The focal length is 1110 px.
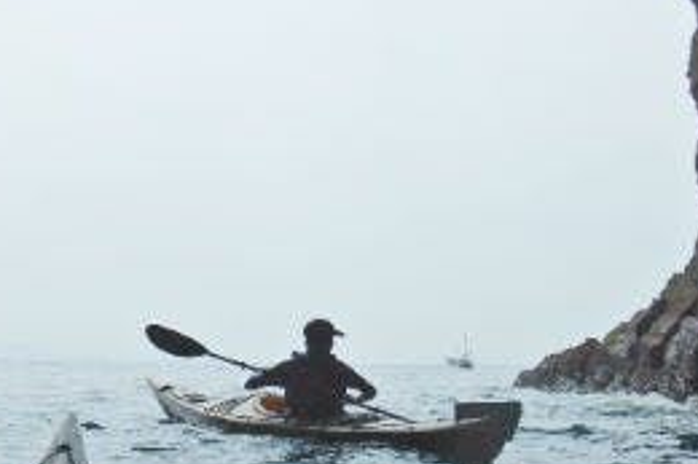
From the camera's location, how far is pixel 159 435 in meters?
14.8

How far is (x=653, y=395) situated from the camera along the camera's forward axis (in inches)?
1094

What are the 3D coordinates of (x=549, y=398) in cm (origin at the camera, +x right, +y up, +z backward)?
(576, -481, -3158)

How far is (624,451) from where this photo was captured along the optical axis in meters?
13.2

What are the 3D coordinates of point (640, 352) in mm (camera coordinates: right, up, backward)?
(7816, -3260, -29502)

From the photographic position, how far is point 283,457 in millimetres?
11371

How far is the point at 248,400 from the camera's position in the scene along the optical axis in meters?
15.3

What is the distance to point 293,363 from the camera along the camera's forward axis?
1319cm

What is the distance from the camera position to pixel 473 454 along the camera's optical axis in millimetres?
11221

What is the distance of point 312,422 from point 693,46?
847 inches

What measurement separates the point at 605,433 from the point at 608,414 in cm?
531

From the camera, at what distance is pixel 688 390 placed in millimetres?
25464

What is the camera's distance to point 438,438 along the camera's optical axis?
37.4 ft

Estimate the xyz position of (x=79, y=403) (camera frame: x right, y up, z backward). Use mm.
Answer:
(-6024, -3850, -24501)
